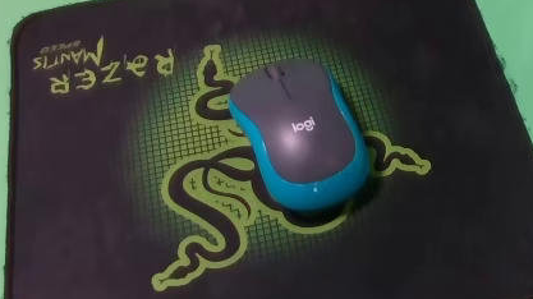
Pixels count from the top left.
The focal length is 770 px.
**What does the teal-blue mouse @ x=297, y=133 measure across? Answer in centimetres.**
5.0 centimetres

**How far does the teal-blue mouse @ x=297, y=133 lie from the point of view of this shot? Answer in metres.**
0.362 metres

